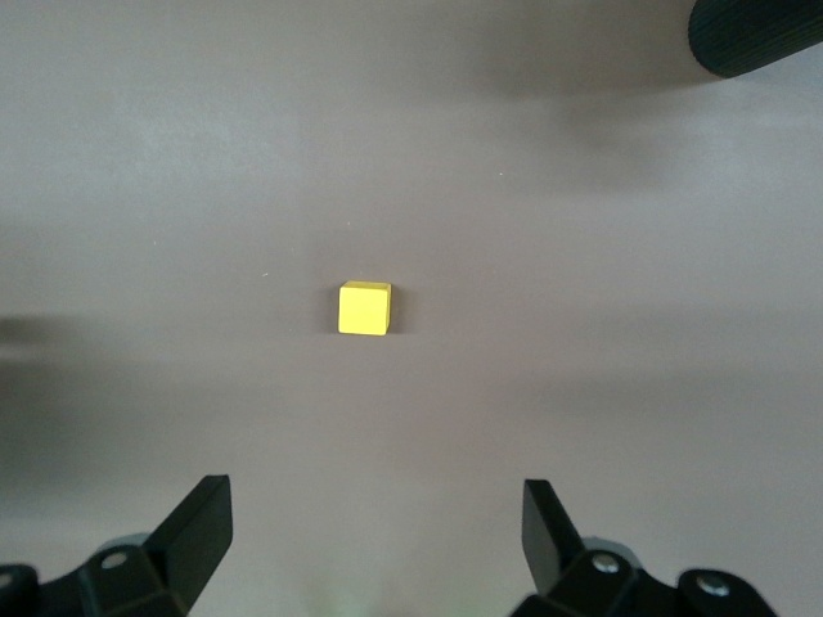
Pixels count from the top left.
gripper opening for the yellow block seen at column 364, row 310: 5.4 cm
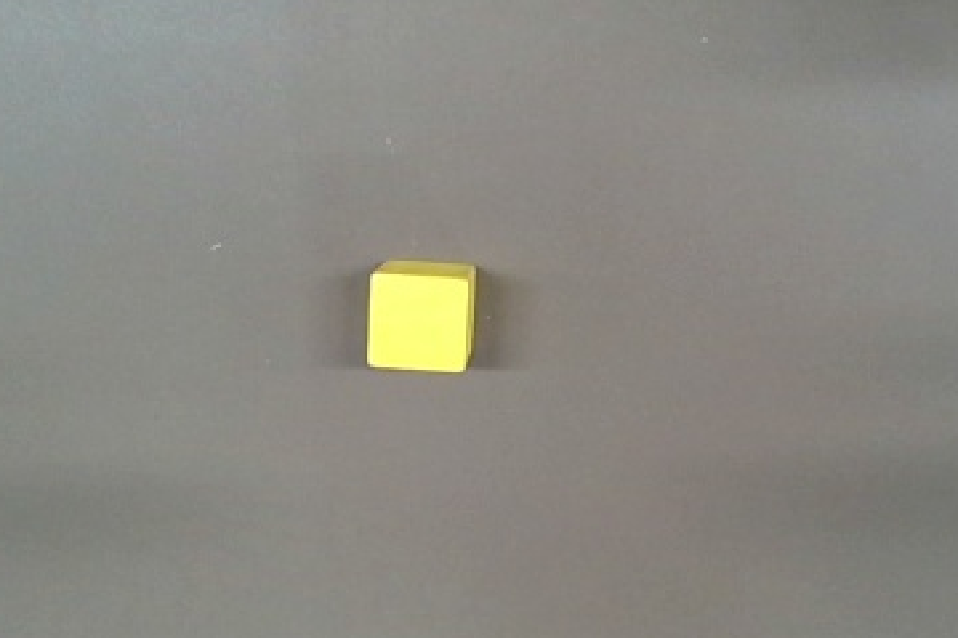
gripper opening for the block seen at column 416, row 322: 5.5 cm
